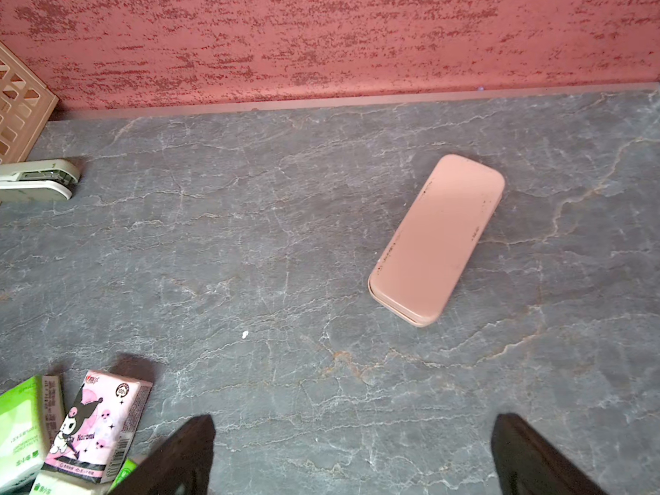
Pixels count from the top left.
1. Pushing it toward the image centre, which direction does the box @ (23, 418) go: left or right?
Right
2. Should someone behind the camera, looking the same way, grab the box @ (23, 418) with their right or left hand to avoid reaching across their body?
Left
